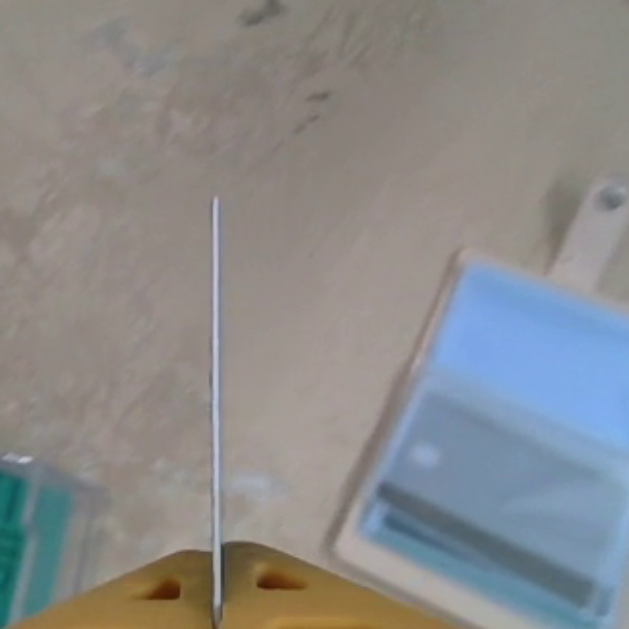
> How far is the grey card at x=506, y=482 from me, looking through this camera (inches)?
The grey card at x=506, y=482 sits about 12.1 inches away.
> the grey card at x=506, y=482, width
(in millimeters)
That'd be about 96 millimeters.
